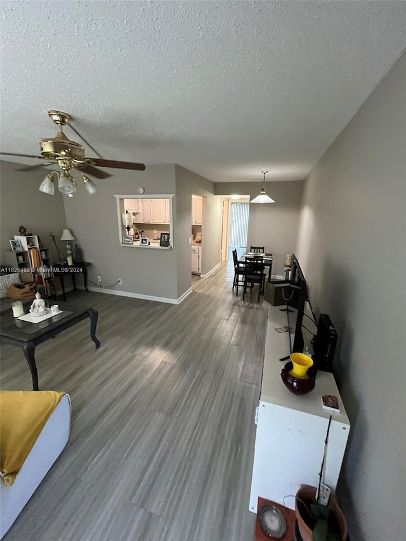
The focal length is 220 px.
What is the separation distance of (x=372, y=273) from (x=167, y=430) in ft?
6.21

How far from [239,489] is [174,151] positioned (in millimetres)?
3409

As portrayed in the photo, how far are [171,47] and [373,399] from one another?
79.6 inches

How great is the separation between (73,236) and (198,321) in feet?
11.1

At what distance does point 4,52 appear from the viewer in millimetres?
1110

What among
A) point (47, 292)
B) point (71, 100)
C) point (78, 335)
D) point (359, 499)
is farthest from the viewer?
point (47, 292)

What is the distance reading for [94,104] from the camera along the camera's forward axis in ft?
5.33

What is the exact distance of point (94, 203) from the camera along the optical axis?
4.43 meters

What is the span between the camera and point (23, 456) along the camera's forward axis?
4.14 feet

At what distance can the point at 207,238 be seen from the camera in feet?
19.1

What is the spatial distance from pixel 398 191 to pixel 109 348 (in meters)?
3.19

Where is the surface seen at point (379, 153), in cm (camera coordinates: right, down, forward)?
(101, -67, 125)

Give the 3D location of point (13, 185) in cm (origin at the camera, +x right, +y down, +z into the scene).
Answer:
(-327, -147, 379)

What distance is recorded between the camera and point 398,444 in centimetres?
89

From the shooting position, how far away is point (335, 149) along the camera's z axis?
7.73ft

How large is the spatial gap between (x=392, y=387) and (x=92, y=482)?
186cm

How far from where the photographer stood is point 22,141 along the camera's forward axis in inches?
101

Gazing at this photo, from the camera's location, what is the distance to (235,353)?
112 inches

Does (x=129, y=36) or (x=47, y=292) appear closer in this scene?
(x=129, y=36)

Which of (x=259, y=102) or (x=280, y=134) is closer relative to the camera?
(x=259, y=102)

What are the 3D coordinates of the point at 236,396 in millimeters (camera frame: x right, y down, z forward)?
(335, 1240, 2168)

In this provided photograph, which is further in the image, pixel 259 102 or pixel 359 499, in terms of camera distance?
pixel 259 102

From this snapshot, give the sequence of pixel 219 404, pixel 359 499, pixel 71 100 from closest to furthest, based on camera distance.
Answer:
pixel 359 499 → pixel 71 100 → pixel 219 404
